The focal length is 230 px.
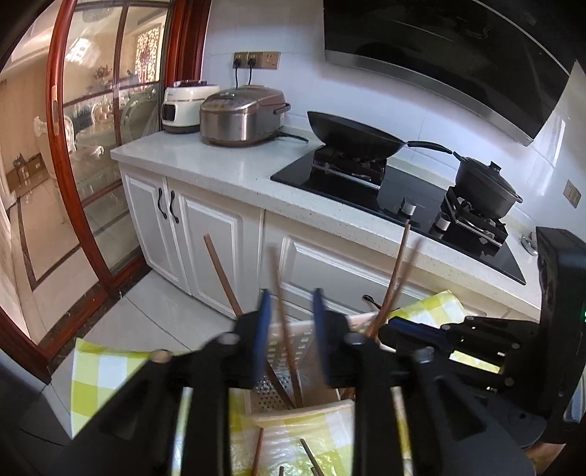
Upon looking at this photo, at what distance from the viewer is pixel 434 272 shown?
1.357 feet

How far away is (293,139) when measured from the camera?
0.892 metres

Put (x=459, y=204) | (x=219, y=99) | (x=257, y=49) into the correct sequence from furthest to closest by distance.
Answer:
(x=257, y=49) > (x=219, y=99) > (x=459, y=204)

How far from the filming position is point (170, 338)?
0.923 m

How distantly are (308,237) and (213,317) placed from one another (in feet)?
2.611

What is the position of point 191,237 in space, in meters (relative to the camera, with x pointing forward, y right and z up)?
(0.751, -0.360, 0.013)

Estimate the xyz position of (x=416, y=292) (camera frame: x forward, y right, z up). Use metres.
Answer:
(0.491, 0.310, -0.127)

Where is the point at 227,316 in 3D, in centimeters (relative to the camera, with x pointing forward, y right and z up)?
(100.6, -30.8, -35.8)

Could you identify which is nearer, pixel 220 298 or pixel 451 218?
pixel 451 218

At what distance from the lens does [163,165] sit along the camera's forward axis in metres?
0.580

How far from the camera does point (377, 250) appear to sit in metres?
0.445

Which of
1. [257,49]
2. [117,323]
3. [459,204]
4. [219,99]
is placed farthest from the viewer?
[117,323]

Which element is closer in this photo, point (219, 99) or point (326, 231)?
point (326, 231)

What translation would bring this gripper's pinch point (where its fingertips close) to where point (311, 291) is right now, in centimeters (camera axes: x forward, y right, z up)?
(51.3, 5.6, -11.2)

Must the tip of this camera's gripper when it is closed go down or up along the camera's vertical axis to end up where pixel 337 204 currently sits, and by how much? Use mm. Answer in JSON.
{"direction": "up", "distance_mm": 117}

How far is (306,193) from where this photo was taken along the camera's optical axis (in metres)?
0.517

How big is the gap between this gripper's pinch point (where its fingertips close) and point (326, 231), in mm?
355

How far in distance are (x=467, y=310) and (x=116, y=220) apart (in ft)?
5.212

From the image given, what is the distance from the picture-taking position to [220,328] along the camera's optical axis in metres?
1.022

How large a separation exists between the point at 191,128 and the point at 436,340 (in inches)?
41.53

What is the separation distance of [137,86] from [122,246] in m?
0.935

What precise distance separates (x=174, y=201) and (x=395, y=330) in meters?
0.744

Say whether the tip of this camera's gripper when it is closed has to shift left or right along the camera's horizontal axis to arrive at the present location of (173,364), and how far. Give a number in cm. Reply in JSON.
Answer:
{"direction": "left", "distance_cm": 4.1}

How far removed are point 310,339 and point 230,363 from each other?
16.3cm

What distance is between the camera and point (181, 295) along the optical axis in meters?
1.124

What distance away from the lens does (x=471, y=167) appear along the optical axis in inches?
18.78
